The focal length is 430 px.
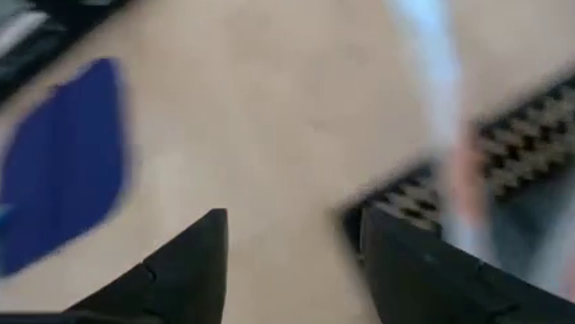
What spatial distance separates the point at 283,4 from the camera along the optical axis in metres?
0.319

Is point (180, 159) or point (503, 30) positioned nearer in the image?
point (503, 30)

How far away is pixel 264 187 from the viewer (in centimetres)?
26.7

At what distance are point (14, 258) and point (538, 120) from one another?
38.8 centimetres

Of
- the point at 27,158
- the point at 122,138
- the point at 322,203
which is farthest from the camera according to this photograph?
the point at 27,158

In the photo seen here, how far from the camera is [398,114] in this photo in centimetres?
24.5

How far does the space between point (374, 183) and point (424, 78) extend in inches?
2.60

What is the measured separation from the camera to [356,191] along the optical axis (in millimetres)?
239

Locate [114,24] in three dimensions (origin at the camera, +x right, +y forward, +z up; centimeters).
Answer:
(-17.6, 42.2, 13.9)

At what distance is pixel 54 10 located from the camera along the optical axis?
427 mm

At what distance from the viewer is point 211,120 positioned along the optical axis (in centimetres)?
30.8

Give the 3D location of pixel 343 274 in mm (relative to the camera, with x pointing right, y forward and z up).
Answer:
(28, 225, -57)

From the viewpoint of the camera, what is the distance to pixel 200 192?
288 millimetres

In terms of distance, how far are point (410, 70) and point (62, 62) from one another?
36.6cm

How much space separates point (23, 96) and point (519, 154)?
47.5cm

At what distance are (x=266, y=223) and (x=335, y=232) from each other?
4.4 centimetres

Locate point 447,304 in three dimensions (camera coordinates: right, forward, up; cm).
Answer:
(2.5, 7.1, -2.2)

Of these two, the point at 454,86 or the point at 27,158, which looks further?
the point at 27,158

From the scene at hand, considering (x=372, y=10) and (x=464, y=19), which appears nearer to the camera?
(x=464, y=19)

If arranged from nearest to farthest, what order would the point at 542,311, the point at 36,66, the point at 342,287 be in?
the point at 542,311, the point at 342,287, the point at 36,66

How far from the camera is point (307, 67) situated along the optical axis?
0.942 ft

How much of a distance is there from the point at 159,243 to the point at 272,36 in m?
0.166

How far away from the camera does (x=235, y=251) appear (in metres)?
0.259
